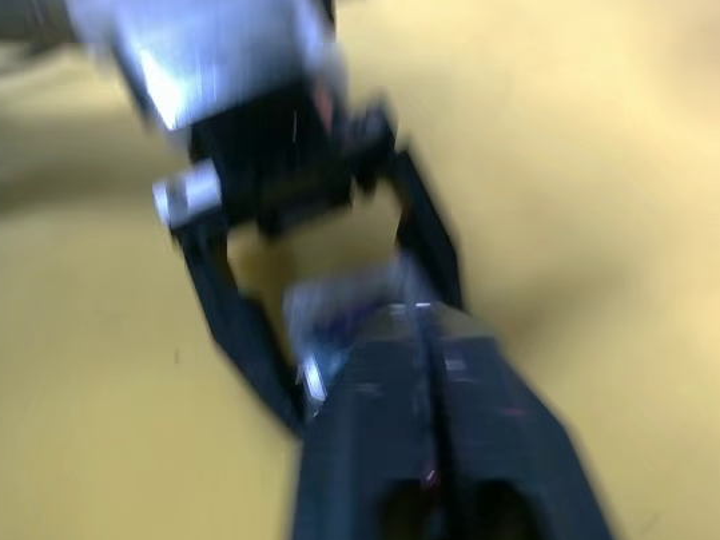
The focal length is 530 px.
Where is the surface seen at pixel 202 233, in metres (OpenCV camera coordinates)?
(-0.046, -0.011, 0.153)

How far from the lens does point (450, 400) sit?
6.4 cm

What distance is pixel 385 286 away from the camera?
13.2 cm

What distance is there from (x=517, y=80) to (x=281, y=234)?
13.4cm

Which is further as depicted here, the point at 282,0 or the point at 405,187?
the point at 405,187

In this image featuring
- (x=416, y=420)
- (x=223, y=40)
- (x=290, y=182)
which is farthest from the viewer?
(x=290, y=182)

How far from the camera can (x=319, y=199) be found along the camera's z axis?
171 mm

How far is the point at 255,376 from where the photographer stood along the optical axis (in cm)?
14.8

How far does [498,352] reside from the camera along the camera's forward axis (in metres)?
0.07

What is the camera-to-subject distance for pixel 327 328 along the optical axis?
13.3cm

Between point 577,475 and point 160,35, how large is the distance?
0.392 ft

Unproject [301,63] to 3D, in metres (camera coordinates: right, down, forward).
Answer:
(-0.014, -0.050, 0.127)

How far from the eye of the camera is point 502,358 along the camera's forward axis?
0.07 meters

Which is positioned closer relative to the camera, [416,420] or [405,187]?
[416,420]

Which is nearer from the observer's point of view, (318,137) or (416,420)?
(416,420)

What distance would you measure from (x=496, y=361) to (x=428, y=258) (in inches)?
3.43

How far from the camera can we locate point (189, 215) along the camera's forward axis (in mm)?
149

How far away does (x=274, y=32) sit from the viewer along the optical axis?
123 mm

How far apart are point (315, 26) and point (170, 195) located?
62 mm

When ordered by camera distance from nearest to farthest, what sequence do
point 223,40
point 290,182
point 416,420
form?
point 416,420 → point 223,40 → point 290,182

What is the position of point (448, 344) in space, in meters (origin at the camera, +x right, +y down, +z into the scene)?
(0.012, 0.010, 0.073)

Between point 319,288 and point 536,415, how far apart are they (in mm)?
76

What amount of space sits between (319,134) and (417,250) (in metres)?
0.04
